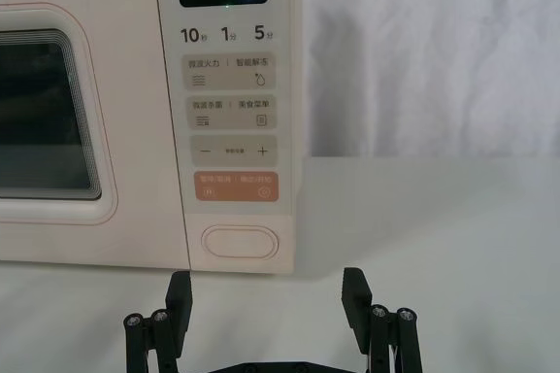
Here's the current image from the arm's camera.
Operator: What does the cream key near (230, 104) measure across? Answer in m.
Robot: approx. 0.022m
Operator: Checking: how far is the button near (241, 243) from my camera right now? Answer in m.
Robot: approx. 0.285m
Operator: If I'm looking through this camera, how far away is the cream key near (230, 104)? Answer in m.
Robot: approx. 0.245m
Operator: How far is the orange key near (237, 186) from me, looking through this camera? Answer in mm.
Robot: approx. 267mm
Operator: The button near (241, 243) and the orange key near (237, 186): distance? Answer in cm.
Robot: approx. 4.7cm
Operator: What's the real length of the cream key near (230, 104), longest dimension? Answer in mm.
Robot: approx. 57mm
